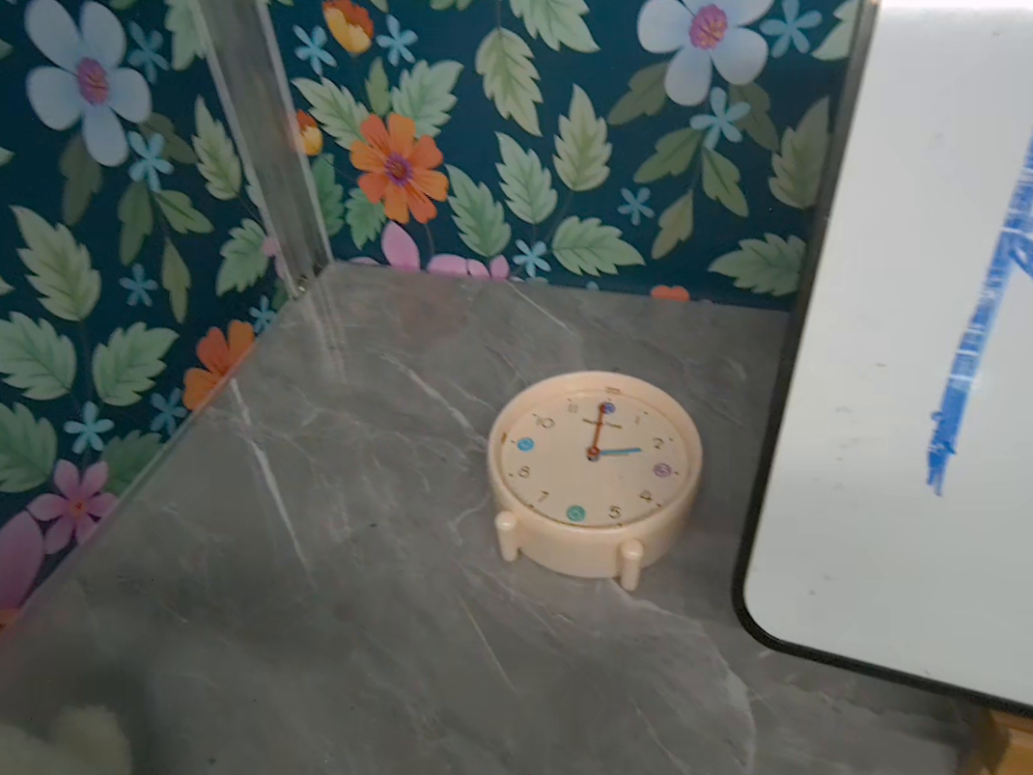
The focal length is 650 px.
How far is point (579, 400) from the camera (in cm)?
40.6
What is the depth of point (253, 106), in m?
0.531
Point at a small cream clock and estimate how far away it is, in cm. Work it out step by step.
Location: (594, 471)
Edges: (487, 448), (693, 499)
Span in the image = √((693 - 487)² + (499 - 448)²) = 212 px
Physical span ≈ 11.9 cm
Distance from the camera = focal length · physical span / span in the image = 650 · 11.9 / 212 = 36.5 cm
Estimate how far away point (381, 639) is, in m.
0.335
